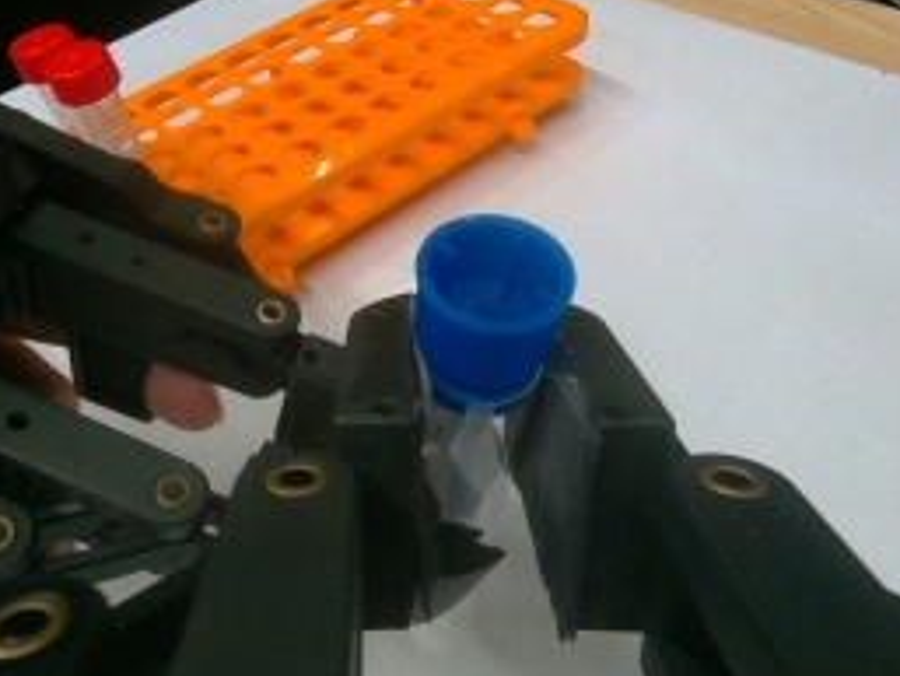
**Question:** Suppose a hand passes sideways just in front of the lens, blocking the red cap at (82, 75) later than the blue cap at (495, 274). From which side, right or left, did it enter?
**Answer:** Right.

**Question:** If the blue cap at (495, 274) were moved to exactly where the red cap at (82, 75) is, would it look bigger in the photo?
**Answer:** No.

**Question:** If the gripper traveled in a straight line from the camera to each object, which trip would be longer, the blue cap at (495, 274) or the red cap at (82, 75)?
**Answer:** The red cap.

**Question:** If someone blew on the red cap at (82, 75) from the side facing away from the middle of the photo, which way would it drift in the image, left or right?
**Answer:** Right.

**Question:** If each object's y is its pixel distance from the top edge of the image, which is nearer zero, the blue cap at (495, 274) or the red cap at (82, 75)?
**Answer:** The red cap.

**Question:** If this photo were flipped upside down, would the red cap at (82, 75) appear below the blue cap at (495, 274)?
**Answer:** Yes.

